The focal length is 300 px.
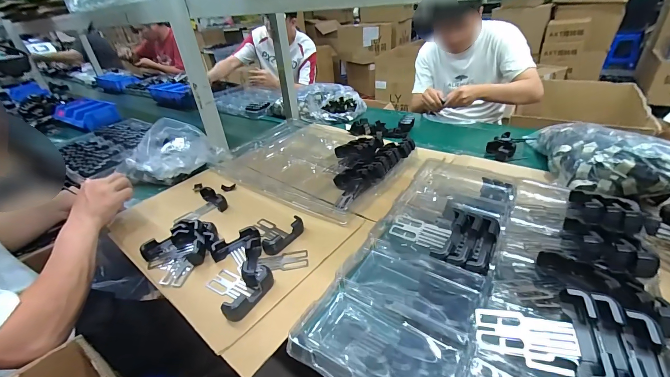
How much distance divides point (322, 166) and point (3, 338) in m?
0.656

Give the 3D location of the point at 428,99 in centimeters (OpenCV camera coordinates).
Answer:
(35.7, -34.2, 114.4)

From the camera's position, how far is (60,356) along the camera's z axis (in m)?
0.440

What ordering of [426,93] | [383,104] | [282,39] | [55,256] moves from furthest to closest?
[383,104]
[426,93]
[282,39]
[55,256]

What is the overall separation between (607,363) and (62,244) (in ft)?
2.663

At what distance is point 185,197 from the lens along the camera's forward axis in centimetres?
76.9

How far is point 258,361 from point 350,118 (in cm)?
92.5

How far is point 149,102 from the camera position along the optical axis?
1.653m

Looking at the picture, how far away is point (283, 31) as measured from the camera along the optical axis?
1003 mm

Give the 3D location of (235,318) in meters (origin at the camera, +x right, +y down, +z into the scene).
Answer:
(-0.155, 0.203, 0.465)

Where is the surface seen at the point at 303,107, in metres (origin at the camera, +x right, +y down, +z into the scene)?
(-0.131, -0.334, 1.226)

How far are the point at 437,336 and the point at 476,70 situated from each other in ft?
4.074

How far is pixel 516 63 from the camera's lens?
3.862 ft

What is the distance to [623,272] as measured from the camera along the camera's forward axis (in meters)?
0.385

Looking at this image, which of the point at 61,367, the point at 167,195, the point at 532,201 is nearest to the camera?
the point at 61,367

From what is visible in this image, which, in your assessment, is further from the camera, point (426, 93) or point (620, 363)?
point (426, 93)

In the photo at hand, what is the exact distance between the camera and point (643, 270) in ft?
1.278

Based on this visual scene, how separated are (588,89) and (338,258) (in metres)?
1.405

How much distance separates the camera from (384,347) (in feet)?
1.228

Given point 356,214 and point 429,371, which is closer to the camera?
point 429,371

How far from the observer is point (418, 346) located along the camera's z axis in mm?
374

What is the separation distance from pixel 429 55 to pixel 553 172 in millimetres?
863

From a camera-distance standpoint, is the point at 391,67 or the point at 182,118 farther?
the point at 391,67
